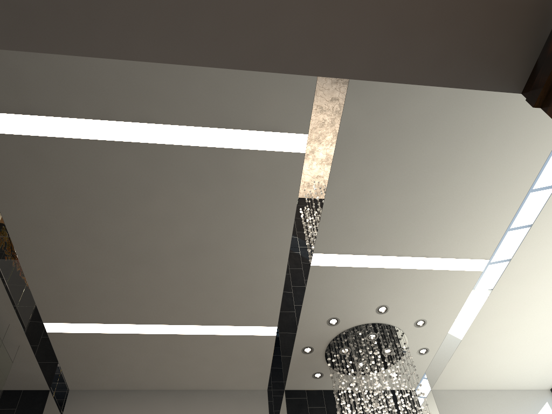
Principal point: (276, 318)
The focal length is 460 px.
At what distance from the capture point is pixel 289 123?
453 centimetres

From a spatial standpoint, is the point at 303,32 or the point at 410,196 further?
the point at 410,196

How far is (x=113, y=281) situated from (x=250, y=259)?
1760 millimetres

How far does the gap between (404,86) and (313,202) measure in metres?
1.45

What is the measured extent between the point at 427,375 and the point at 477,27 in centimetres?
725

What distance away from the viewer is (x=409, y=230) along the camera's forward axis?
5.60 meters

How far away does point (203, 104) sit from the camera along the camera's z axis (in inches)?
171

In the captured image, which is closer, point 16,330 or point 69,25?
point 69,25

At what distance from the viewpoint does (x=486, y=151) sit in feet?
16.1

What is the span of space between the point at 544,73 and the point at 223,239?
4499 mm

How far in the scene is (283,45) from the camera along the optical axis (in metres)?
1.17

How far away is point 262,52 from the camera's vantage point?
1183mm

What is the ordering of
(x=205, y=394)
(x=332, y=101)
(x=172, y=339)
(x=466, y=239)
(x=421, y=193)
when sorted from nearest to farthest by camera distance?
(x=332, y=101) → (x=421, y=193) → (x=466, y=239) → (x=172, y=339) → (x=205, y=394)

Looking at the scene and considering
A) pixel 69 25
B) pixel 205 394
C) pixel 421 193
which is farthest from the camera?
pixel 205 394

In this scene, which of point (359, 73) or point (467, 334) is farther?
point (467, 334)

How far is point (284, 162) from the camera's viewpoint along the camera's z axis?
4824 millimetres

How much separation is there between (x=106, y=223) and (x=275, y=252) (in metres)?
1.98

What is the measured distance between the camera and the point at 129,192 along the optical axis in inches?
195

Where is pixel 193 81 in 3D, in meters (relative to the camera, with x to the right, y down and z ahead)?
(-0.74, -2.13, 4.18)

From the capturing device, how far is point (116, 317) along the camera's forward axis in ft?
20.8

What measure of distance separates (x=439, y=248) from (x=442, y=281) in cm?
60

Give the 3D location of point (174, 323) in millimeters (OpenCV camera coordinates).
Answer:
(-1418, 71, 6519)

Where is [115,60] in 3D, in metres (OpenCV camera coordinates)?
(-1.39, -2.23, 4.01)
